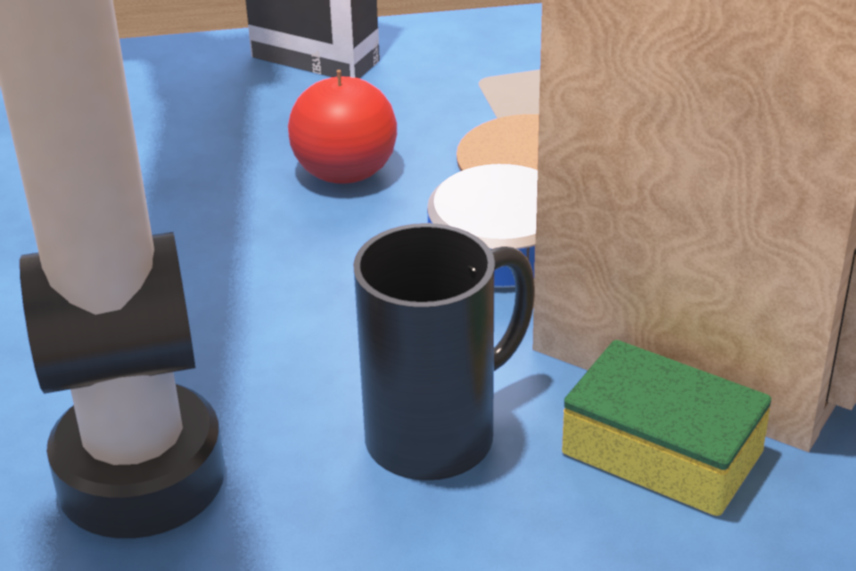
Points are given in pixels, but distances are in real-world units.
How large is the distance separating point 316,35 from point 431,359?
16.48 inches

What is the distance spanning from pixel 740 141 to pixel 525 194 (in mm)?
216

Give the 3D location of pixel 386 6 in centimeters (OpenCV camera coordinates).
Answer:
(-8.5, -57.3, 300.1)

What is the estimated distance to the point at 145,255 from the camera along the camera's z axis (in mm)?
621

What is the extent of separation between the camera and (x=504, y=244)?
2.659ft

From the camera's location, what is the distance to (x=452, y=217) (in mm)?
829

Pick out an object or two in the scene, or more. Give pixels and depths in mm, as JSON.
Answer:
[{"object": "mug", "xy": [432, 345], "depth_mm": 660}]

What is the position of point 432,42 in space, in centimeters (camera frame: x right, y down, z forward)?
(0.4, -17.9, 107.4)

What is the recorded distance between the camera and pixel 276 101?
1.010 meters

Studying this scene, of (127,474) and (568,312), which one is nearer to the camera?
(127,474)

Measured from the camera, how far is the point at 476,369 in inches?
26.83

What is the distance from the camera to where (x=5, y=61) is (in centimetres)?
54.7

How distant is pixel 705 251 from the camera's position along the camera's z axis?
0.689 meters

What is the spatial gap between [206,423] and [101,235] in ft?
0.442

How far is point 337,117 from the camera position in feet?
2.894

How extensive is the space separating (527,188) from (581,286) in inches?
4.82

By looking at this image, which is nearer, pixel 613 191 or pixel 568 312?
pixel 613 191

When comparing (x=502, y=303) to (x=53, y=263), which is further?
(x=502, y=303)
